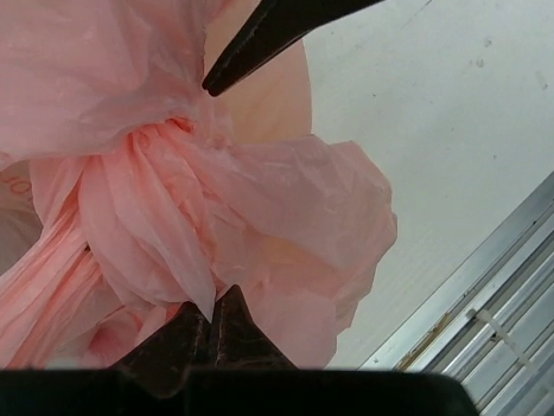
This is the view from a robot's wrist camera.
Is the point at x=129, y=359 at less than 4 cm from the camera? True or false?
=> false
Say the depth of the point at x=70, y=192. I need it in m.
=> 0.12 m
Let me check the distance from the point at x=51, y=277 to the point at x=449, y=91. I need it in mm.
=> 308 mm
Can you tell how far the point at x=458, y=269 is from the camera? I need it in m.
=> 0.35 m
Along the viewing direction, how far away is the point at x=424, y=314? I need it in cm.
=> 34 cm
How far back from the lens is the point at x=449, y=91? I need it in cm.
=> 35 cm
